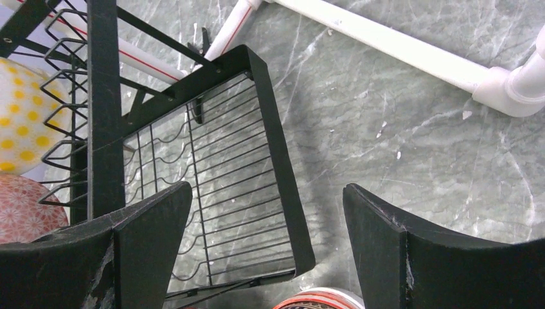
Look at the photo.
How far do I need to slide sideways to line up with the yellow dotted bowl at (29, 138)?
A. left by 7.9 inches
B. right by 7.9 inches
A. left by 7.9 inches
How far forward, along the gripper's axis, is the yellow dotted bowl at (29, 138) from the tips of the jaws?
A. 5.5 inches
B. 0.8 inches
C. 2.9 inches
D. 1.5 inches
C. 2.9 inches
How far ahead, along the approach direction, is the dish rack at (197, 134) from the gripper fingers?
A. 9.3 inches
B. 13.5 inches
A. 9.3 inches
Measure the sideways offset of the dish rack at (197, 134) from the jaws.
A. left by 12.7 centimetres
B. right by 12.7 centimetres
A. left by 12.7 centimetres
